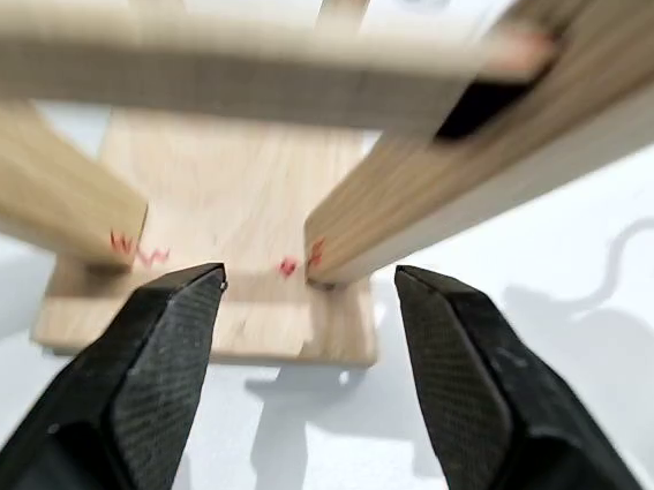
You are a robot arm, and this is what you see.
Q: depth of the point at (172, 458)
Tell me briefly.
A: Looks like 65 mm.
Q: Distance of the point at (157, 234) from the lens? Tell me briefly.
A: Approximately 169 mm.
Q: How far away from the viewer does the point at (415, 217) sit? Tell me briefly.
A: Roughly 89 mm from the viewpoint.
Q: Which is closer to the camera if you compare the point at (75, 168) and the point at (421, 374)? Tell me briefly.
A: Going with the point at (421, 374).
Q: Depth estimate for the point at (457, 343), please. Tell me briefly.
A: The camera is 63 mm from the point at (457, 343).
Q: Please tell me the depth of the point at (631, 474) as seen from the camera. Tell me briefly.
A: Approximately 51 mm.
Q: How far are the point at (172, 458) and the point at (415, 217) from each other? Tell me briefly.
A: Somewhere around 75 mm.
